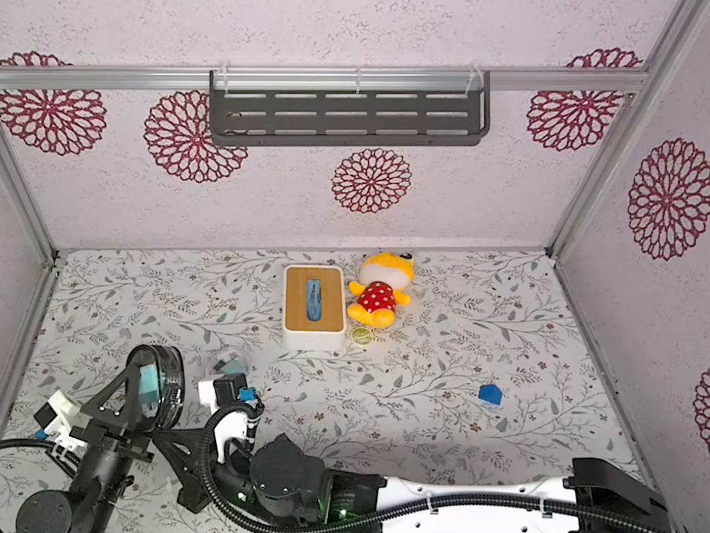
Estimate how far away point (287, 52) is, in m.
0.928
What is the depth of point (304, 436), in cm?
95.2
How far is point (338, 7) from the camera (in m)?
0.871
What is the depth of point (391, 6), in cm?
87.3
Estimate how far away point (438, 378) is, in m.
1.032
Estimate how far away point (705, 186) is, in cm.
85.9
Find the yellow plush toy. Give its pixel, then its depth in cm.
(380, 291), 108.4 cm
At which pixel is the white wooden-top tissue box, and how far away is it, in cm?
(315, 295), 111.1 cm
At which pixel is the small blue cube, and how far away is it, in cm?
(490, 392), 100.7 cm
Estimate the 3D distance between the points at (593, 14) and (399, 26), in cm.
31.8
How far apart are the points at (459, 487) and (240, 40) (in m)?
0.778
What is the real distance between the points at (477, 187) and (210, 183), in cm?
57.5
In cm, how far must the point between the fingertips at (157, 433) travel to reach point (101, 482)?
8.1
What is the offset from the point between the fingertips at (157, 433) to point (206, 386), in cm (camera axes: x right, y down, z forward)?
6.8, -6.6, -6.1
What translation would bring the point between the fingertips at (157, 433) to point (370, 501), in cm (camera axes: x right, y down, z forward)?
24.0, 4.1, -11.1
